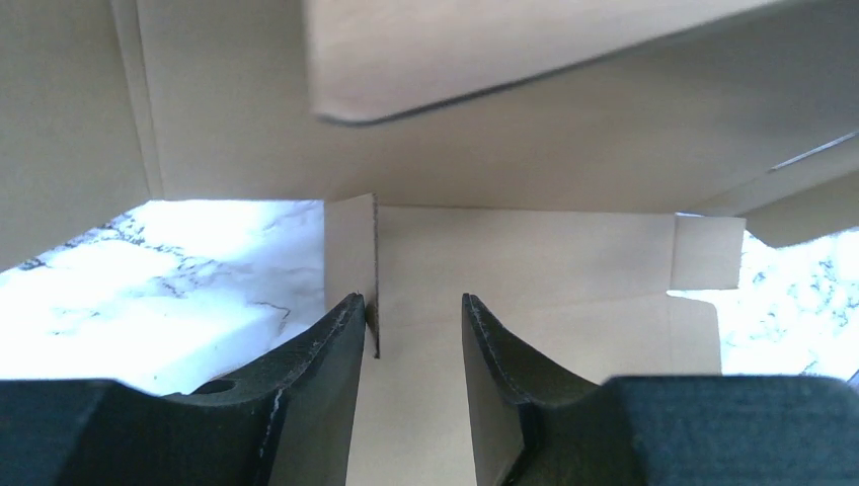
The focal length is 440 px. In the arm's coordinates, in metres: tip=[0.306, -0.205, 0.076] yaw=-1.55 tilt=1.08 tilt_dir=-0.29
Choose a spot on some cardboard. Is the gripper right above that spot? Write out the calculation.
Cardboard: at (573, 272)
Where the gripper would land: (350, 303)
Gap right in the image ≈ 0.142 m
Gap up in the image ≈ 0.019 m
Image right, in the arm's axes = (cos(yaw), sin(yaw)) = (cos(-1.55), sin(-1.55)) = (0.021, -1.000)
Image up, in the arm's axes = (-sin(yaw), cos(yaw)) = (1.000, 0.021)
Move = gap right × image right + gap up × image up = 0.142 × (0.021, -1.000) + 0.019 × (1.000, 0.021) = (0.022, -0.142) m
New position = tip + move = (0.306, -0.205) + (0.022, -0.142) = (0.328, -0.347) m
Length of the move = √(0.022² + (-0.142)²) = 0.144 m
Lined up (within 0.02 m)? 0.144 ≥ 0.02, so no
